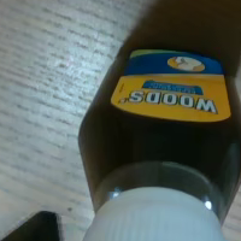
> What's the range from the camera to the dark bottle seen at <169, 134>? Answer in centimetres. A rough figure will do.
10 cm
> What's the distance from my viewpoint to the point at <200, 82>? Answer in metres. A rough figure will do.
0.12 m
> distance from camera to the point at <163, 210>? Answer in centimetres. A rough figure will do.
8 cm
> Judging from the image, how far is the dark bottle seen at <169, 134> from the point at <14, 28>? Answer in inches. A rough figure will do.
4 in
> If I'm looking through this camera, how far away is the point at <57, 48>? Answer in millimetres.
169 mm
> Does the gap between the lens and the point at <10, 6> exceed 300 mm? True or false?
False
